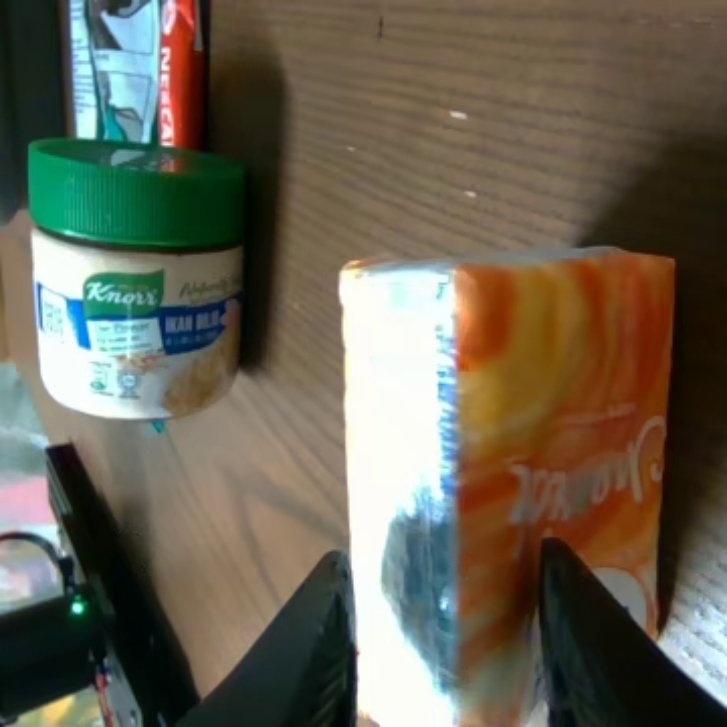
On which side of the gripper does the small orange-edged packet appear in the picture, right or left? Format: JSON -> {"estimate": "right"}
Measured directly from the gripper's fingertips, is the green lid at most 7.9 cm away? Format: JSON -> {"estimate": false}
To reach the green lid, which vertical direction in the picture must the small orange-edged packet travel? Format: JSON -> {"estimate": "up"}
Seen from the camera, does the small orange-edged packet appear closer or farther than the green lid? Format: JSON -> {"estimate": "closer"}
